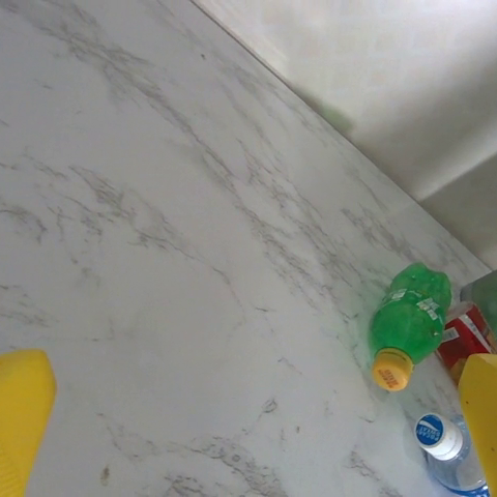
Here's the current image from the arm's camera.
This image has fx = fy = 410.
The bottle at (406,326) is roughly 6 cm across.
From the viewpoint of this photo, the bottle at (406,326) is 36 cm away.
